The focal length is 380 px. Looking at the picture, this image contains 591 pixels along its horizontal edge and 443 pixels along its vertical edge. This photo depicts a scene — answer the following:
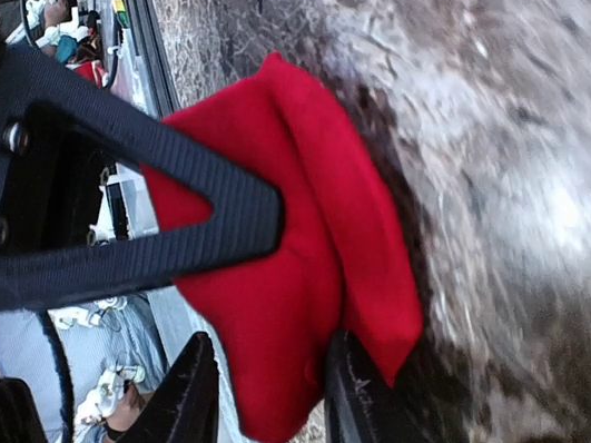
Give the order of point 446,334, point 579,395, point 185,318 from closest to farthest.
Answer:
1. point 579,395
2. point 446,334
3. point 185,318

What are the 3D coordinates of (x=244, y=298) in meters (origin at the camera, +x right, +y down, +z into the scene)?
(-0.010, 0.016, 0.075)

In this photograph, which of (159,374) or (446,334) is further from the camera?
(159,374)

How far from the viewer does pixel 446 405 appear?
0.214 feet

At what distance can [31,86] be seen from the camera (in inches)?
2.67

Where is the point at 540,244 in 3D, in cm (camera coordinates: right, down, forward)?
(3.3, 0.3, 4.4)

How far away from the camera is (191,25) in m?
0.14

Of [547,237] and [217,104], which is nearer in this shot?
[547,237]

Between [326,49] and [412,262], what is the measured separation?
0.150 ft

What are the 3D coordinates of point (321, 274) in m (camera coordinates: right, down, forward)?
(0.005, 0.011, 0.077)

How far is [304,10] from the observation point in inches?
2.98

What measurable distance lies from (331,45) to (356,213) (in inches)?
1.36

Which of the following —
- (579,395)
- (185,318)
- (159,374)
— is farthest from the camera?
(159,374)

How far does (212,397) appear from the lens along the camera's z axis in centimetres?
7.2

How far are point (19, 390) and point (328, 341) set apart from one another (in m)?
0.10

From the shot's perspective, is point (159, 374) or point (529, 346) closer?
point (529, 346)

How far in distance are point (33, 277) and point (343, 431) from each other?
2.68 inches

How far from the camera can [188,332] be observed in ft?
0.95

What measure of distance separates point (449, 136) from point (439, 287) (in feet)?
0.09

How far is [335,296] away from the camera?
0.254ft

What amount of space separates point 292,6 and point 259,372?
82 millimetres

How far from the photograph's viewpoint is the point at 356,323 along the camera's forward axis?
3.01 inches

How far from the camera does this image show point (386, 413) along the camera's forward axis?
0.05m
